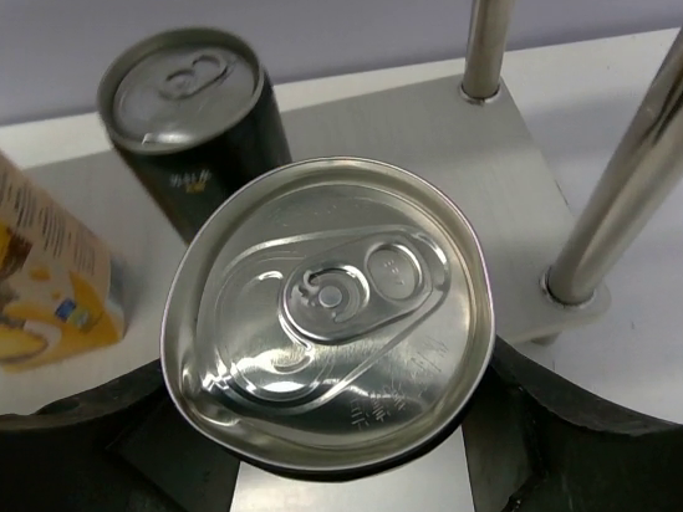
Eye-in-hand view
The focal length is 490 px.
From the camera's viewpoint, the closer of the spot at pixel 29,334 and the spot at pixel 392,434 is the spot at pixel 392,434.
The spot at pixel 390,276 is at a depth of 9.8 cm.
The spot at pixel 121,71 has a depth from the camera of 16.8 cm.
